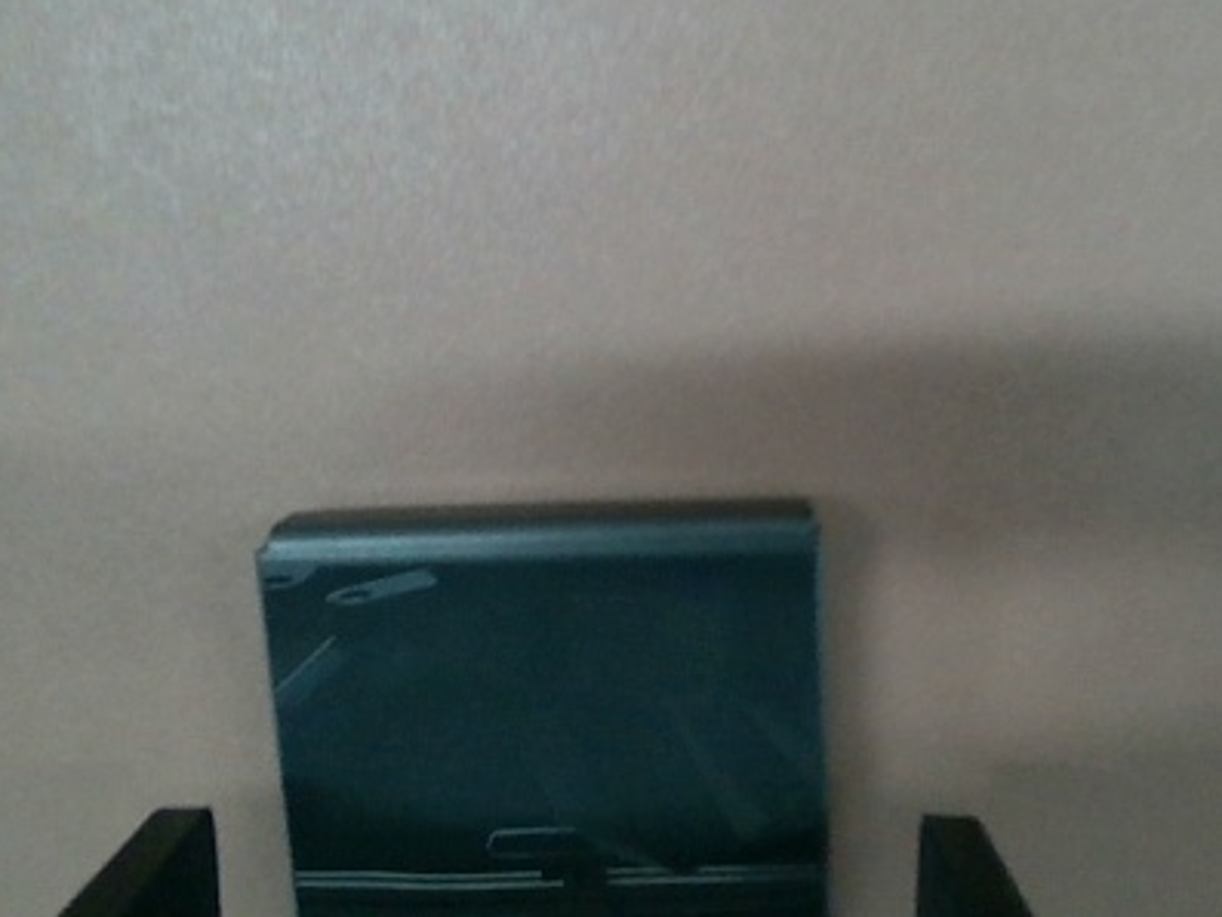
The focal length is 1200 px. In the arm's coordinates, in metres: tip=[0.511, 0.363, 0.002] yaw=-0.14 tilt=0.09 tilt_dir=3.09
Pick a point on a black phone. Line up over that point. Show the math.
Black phone: at (552, 810)
Spot straight below the gripper: (578, 844)
Error right in the image: about -0.002 m
Error up in the image: about 0.008 m
Image right, in the arm's axes = (cos(yaw), sin(yaw)) = (cos(-0.14), sin(-0.14)) = (0.990, -0.140)
Image up, in the arm's axes = (-sin(yaw), cos(yaw)) = (0.140, 0.990)
Move = error right * image right + error up * image up = -0.002 * (0.990, -0.140) + 0.008 * (0.140, 0.990) = (-0.001, 0.008) m
New position = tip + move = (0.511, 0.363) + (-0.001, 0.008) = (0.510, 0.371) m
Length of the move = sqrt((-0.001)^2 + 0.008^2) = 0.008 m
Lined up before the move (within 0.02 m)? 0.008 < 0.02, so yes
